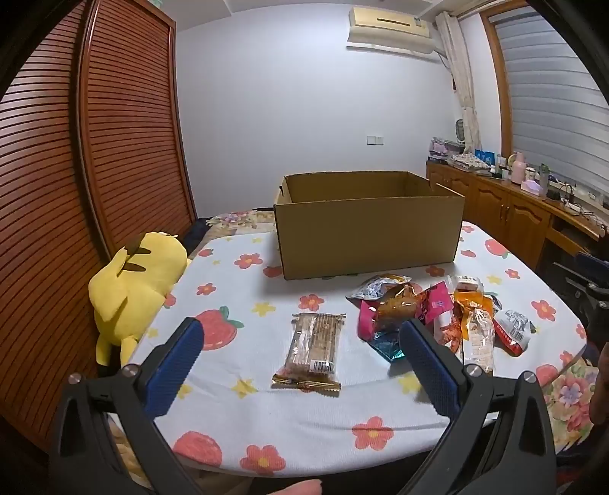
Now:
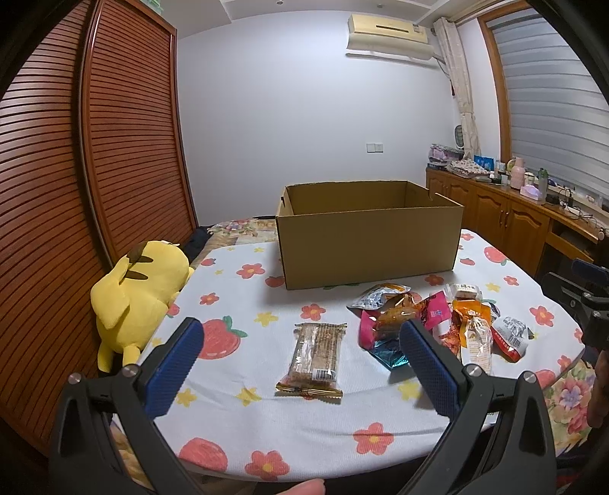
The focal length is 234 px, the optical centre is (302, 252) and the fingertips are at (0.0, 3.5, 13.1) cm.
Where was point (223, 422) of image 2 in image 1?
[218, 415]
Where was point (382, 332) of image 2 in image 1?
[382, 323]
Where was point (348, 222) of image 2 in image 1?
[347, 209]
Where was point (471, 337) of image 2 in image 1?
[473, 329]
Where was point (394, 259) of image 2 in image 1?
[394, 249]
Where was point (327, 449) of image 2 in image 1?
[325, 444]
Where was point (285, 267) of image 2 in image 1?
[283, 256]
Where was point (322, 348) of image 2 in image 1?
[320, 338]
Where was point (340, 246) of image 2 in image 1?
[339, 235]
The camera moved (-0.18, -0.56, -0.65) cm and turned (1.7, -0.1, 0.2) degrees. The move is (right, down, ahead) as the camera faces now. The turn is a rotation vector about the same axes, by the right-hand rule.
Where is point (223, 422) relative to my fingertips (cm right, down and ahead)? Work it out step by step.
Same point in image 1: (218, 415)
Lens distortion: too large to triangulate
Depth by eye ≈ 17.0 cm
Right of the camera ≈ -7.5 cm
Down from the camera ≈ 16.2 cm
From the fingertips = (right, down, depth) - fingertips = (-7.5, 16.2, 17.0) - (0.0, 3.5, 13.1) = (-7.5, 12.7, 3.9) cm
Between the fingers? no
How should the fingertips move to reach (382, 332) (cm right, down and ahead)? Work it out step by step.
Same point in image 1: (382, 323)
Lens distortion: small
Corrected for the turn = (382, 323) rotated by (-1.7, 0.1, -0.2) degrees = (383, 330)
Disparity in y = 330 - 332 = -2 px, too small to triangulate
Depth by eye ≈ 24.5 cm
Right of the camera ≈ 9.1 cm
Down from the camera ≈ 9.1 cm
From the fingertips = (right, down, depth) - fingertips = (9.1, 9.1, 24.5) - (0.0, 3.5, 13.1) = (9.1, 5.6, 11.4) cm
Between the fingers? no
